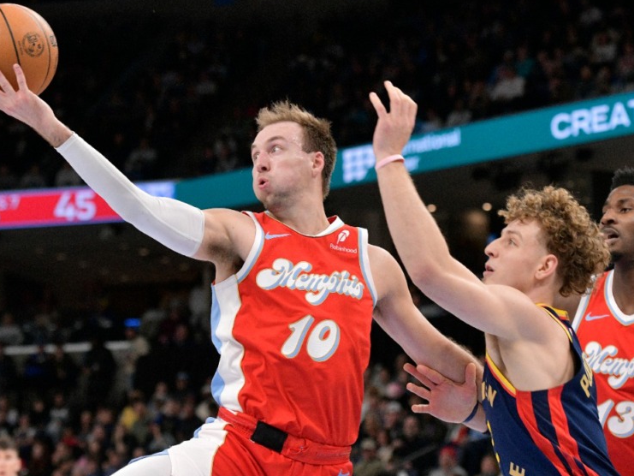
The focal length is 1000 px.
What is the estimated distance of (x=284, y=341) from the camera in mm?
4067

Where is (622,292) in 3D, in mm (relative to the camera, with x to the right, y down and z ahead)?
(1375, 244, 4478)

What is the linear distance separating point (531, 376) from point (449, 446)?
9.07 metres

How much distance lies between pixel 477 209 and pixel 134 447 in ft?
28.5

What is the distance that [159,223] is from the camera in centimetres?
390

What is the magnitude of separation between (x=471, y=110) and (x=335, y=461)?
13028 millimetres

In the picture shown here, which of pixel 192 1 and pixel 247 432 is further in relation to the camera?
pixel 192 1

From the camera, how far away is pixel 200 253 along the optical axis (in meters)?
4.10

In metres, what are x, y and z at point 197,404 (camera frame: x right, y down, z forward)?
(-1.97, 2.74, 16.54)

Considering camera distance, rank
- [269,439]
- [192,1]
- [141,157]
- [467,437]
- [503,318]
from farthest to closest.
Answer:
1. [192,1]
2. [141,157]
3. [467,437]
4. [269,439]
5. [503,318]

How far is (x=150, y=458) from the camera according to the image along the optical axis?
12.8ft

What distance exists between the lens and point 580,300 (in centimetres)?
461

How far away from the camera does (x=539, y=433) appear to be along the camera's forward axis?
11.2ft

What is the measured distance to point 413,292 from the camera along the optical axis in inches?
641

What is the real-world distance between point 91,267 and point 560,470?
2453cm

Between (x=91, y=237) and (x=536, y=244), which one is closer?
(x=536, y=244)

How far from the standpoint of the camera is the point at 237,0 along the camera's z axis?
25276mm

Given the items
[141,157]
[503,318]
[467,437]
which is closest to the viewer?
[503,318]

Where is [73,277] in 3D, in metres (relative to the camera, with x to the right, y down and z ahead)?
(-6.74, 1.10, 27.90)

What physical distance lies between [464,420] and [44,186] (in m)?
17.5

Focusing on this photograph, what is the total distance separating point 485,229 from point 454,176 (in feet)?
9.17

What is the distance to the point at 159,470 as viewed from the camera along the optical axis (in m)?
3.80

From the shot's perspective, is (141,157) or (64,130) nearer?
(64,130)
